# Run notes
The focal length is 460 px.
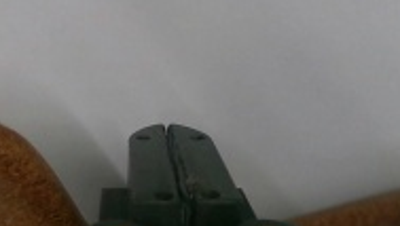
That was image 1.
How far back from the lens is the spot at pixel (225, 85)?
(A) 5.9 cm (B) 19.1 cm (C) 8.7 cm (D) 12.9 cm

D

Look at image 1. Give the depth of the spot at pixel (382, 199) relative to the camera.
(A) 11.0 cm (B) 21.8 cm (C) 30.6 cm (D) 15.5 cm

A

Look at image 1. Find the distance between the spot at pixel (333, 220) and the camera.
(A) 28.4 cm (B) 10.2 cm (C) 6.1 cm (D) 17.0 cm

B

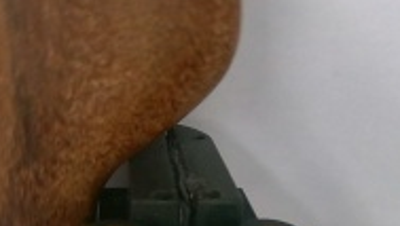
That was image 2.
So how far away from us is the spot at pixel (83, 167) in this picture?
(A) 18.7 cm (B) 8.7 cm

B

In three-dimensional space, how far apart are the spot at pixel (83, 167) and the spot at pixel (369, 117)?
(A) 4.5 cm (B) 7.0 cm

B

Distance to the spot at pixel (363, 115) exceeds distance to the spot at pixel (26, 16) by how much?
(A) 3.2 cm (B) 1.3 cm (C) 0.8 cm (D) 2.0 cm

A

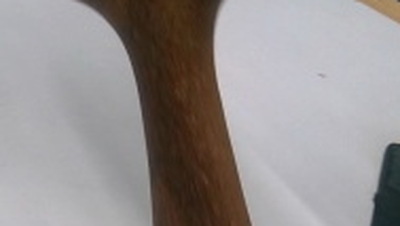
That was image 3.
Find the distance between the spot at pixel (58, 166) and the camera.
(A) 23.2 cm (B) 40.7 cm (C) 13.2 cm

A

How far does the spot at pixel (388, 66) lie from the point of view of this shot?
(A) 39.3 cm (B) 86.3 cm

A

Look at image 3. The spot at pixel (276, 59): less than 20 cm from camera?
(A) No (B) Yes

A

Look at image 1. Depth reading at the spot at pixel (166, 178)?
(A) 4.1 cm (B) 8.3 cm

B

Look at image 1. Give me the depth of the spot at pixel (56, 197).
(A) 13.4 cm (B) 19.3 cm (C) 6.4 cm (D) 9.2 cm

D

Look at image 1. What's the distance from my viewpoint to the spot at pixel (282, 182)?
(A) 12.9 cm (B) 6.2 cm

A

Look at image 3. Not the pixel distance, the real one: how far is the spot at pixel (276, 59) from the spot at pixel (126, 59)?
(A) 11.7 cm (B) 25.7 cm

A

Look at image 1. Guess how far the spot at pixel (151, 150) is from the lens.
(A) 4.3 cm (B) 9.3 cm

B

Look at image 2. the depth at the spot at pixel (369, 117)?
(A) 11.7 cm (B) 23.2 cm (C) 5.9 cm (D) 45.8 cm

A

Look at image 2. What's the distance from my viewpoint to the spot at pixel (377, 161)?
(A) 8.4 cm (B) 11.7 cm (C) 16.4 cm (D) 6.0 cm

B

